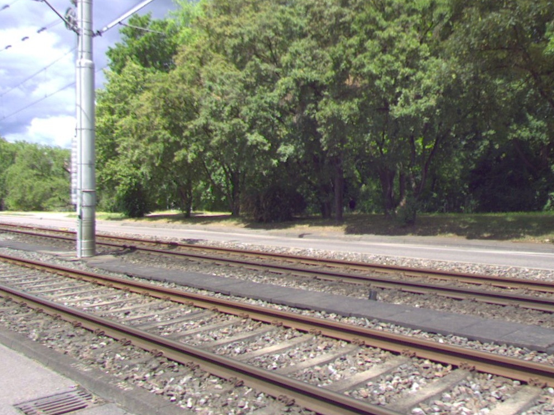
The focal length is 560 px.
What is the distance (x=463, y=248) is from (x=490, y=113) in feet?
21.4

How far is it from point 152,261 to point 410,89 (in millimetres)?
9244

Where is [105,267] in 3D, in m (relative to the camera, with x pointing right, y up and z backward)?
(-3.59, -1.23, -12.70)

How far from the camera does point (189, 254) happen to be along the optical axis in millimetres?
15707

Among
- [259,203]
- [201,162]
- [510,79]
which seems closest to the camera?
[510,79]

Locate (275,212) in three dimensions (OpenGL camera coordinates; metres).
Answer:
(0.02, -0.24, -27.17)

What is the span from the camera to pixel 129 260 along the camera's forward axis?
14.5 m

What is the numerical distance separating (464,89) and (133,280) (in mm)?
9887

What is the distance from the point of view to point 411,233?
19.6m

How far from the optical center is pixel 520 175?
1547 inches

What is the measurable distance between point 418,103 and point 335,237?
6.15 meters

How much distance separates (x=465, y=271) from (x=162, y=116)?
2277 cm

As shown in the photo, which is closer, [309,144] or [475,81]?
[475,81]

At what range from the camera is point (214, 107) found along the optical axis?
24168mm

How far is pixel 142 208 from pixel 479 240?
27406mm

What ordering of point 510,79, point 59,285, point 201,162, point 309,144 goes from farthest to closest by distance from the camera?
1. point 201,162
2. point 309,144
3. point 510,79
4. point 59,285

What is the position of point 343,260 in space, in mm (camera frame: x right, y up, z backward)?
(1387, -1073, -11517)

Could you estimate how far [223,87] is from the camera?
24.0 metres

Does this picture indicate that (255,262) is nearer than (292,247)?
Yes

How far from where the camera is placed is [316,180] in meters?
24.6

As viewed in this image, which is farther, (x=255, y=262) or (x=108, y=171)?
(x=108, y=171)

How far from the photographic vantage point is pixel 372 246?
16890 millimetres

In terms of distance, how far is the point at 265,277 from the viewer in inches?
399
